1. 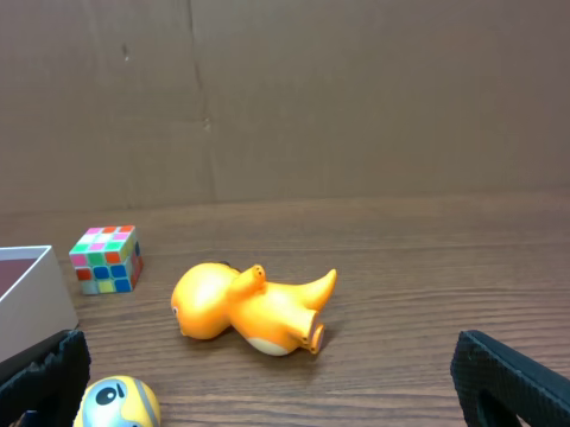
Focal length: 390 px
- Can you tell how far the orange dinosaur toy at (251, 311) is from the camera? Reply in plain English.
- The depth at the orange dinosaur toy at (251, 311) is 31.2 cm.
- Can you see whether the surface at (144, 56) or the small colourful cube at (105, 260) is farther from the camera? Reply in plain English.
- Comparing the surface at (144, 56) with the small colourful cube at (105, 260), the object at greater depth is the surface at (144, 56).
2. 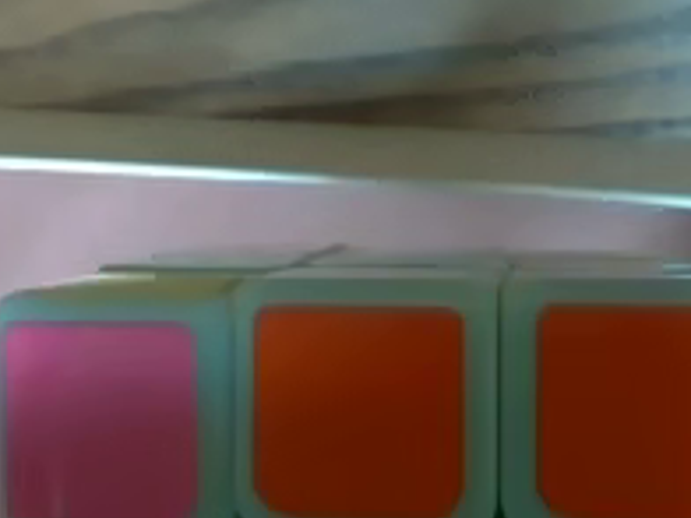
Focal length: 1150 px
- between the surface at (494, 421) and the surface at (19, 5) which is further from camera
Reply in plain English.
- Between the surface at (494, 421) and the surface at (19, 5), the one lying at greater depth is the surface at (19, 5).
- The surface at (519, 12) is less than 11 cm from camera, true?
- No
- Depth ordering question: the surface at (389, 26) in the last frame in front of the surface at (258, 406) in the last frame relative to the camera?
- No
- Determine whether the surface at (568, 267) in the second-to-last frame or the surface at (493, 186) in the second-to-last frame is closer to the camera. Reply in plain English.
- Between the surface at (568, 267) in the second-to-last frame and the surface at (493, 186) in the second-to-last frame, the one more in the foreground is the surface at (568, 267) in the second-to-last frame.
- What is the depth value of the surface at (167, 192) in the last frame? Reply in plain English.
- The estimated depth of the surface at (167, 192) in the last frame from the camera is 28.5 cm.
